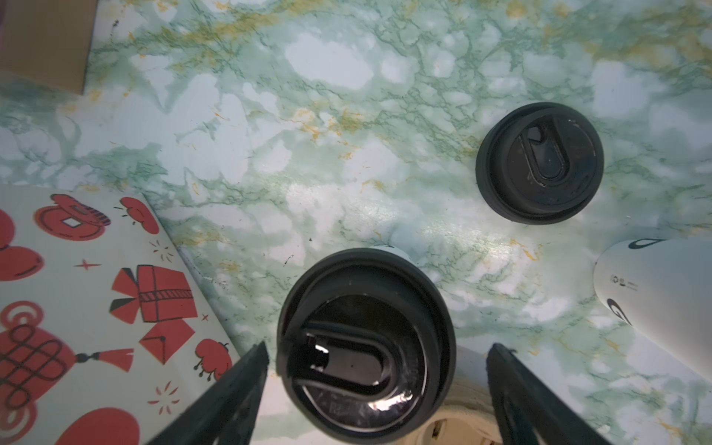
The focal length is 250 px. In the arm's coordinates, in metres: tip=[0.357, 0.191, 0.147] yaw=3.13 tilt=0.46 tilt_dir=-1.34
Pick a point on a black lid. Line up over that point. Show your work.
Black lid: pixel (540, 156)
Spot straight below the gripper: (376, 341)
Gap right in the picture ≈ 0.111 m
Gap up in the picture ≈ 0.089 m
Picture right, in the arm's axes = (cos(yaw), sin(yaw)) = (cos(3.13), sin(3.13)) = (-1.000, 0.012)
Picture up, in the arm's axes = (-sin(yaw), cos(yaw)) = (-0.012, -1.000)
Move = gap right × picture right + gap up × picture up = 0.111 × (-1.000, 0.012) + 0.089 × (-0.012, -1.000) = (-0.112, -0.088) m
Target = tip + move = (0.357, 0.191) + (-0.112, -0.088) = (0.245, 0.103) m
Length of the move = √((-0.112)² + (-0.088)²) = 0.142 m
Already lined up (within 0.02 m)? 0.142 ≥ 0.02, so no
